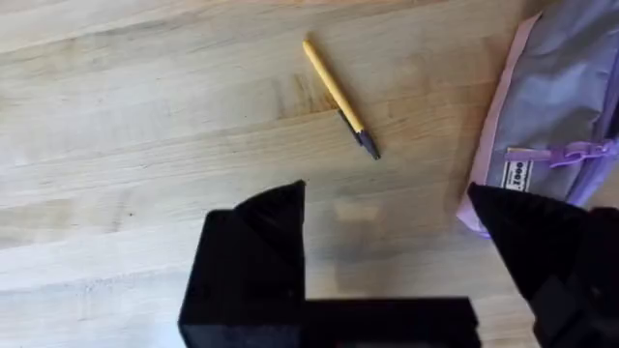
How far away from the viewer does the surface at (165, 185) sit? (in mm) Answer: 385 mm
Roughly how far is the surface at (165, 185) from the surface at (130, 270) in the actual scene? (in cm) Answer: 10.0 cm
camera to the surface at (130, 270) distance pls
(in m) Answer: 0.384 m
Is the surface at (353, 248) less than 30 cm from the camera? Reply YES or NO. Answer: NO
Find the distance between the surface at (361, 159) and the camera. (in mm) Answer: 363 mm
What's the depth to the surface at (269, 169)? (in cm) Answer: 37.3 cm
